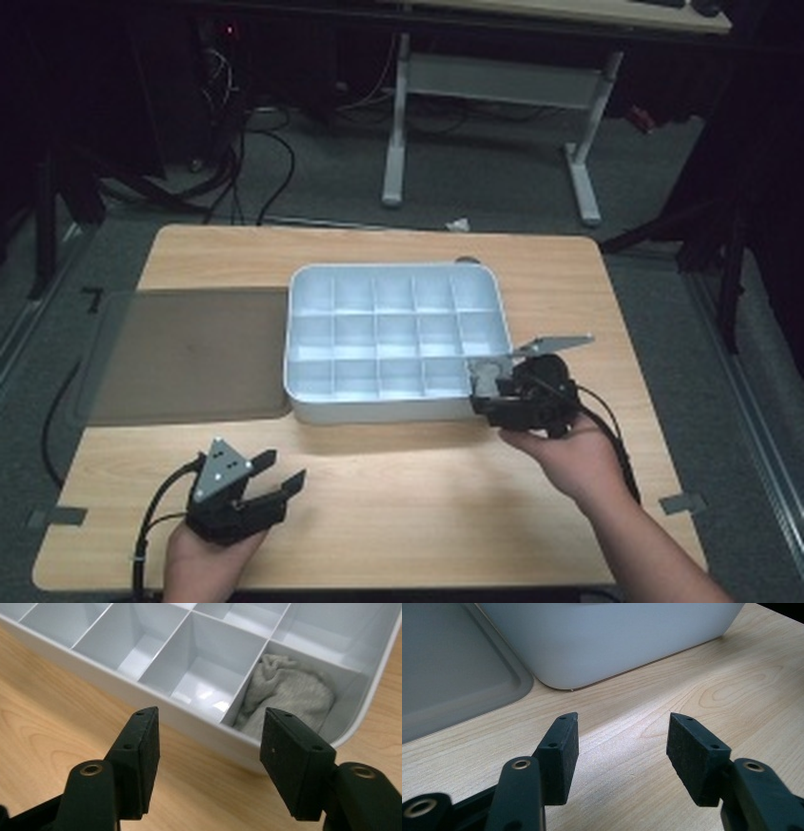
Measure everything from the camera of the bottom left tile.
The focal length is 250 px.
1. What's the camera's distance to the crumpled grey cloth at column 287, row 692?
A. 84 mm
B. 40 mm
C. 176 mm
C.
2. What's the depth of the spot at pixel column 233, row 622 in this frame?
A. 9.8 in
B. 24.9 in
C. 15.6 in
A.
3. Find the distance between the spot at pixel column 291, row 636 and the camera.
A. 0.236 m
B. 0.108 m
A.
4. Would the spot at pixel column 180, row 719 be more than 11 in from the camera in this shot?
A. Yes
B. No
B.
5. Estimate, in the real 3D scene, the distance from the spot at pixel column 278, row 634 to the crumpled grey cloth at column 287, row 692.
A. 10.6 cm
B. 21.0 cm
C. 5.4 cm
C.
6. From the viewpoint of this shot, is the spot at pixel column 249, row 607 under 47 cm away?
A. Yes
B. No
A.
